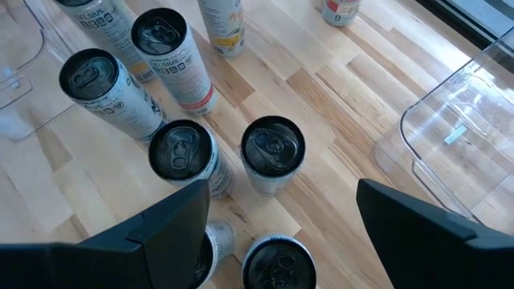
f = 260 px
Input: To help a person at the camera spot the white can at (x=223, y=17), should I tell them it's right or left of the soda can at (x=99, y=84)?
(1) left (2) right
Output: 2
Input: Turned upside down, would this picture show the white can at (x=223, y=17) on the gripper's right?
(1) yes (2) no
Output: 1
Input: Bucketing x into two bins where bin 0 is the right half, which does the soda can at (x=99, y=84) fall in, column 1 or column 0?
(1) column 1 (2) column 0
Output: 1
